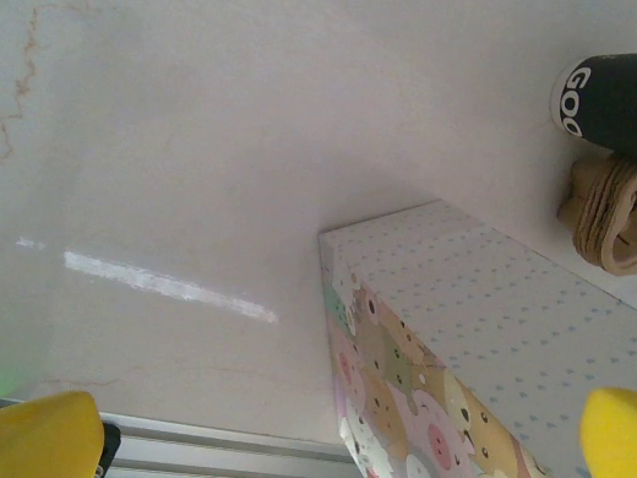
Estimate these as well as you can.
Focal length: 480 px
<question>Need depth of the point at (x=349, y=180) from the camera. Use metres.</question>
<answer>Around 0.352 m.</answer>
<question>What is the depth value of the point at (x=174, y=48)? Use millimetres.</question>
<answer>Around 278 mm.</answer>
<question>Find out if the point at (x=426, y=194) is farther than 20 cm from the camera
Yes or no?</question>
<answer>Yes.</answer>
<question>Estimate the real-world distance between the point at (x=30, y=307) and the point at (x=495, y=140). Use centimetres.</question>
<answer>Around 35.7 cm.</answer>
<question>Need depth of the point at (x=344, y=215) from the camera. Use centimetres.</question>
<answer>Around 36.1 cm.</answer>
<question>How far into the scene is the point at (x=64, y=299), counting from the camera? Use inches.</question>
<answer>Around 12.2 in.</answer>
